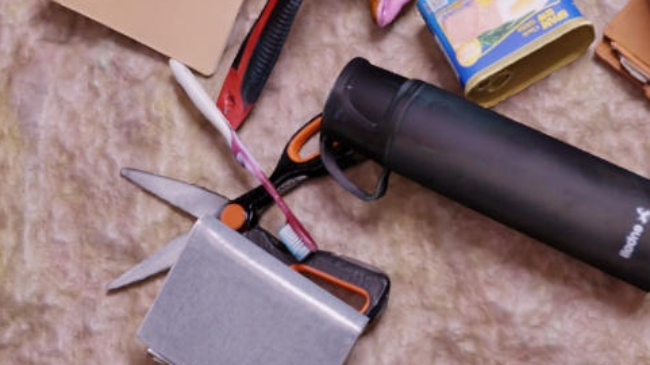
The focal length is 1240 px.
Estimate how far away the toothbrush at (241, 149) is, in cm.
86.7
